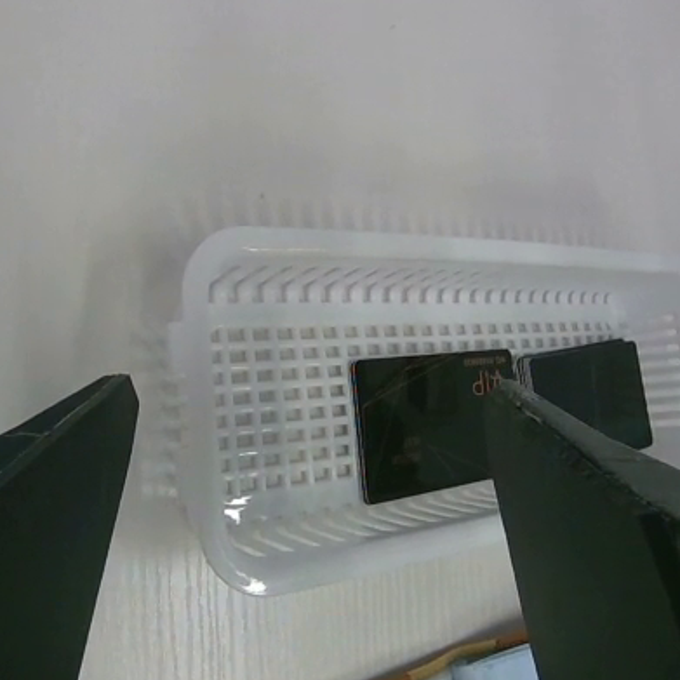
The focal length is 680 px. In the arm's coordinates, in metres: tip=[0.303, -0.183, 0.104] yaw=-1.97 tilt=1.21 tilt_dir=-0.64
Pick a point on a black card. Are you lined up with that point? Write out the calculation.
Black card: pixel (418, 404)
Spot straight below the gripper: (208, 421)
Error right in the picture ~ 0.100 m
Error up in the picture ~ 0.014 m
Picture right, in the arm's axes = (cos(yaw), sin(yaw)) = (cos(-1.97), sin(-1.97)) = (-0.389, -0.921)
Picture up, in the arm's axes = (-sin(yaw), cos(yaw)) = (0.921, -0.389)
Move = error right * picture right + error up * picture up = 0.100 * (-0.389, -0.921) + 0.014 * (0.921, -0.389) = (-0.026, -0.098) m
Goal = tip + move = (0.303, -0.183) + (-0.026, -0.098) = (0.277, -0.281) m
Distance to move = sqrt((-0.026)**2 + (-0.098)**2) = 0.101 m
Lined up (within 0.02 m)? 0.101 >= 0.02, so no
